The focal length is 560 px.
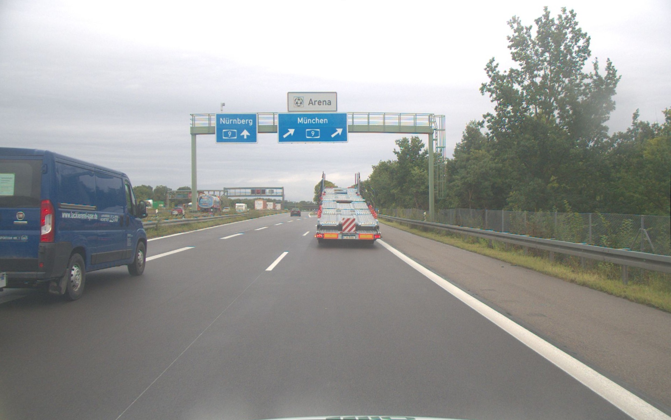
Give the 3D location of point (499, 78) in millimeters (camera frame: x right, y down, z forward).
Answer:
(7914, -6096, 28165)

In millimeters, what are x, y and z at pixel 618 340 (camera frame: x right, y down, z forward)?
(3309, 1525, 6733)

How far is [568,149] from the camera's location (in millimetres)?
27237

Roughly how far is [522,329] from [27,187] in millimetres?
6683

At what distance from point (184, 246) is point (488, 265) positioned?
1165 centimetres

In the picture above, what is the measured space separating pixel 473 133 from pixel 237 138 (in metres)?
35.5

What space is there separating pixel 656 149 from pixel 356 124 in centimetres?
2269

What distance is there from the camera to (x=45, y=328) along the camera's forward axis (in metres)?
6.87

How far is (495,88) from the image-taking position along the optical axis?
27904 millimetres

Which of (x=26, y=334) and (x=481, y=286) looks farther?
(x=481, y=286)

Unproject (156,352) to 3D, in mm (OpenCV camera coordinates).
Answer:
(-1916, 1446, 5871)

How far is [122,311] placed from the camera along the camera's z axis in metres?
8.21

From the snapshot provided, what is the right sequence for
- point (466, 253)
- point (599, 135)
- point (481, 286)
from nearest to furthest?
point (481, 286) → point (466, 253) → point (599, 135)

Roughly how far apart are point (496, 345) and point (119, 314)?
16.6 ft

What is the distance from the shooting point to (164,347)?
6.13 meters

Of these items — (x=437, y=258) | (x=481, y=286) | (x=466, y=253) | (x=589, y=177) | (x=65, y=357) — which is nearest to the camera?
(x=65, y=357)

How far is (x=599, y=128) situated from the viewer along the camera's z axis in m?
26.4

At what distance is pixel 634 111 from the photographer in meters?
26.2

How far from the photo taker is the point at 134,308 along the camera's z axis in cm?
841

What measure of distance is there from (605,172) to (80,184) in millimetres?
26186

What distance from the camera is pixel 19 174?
7.18 metres

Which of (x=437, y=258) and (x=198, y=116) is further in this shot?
(x=198, y=116)

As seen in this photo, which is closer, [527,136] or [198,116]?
[527,136]
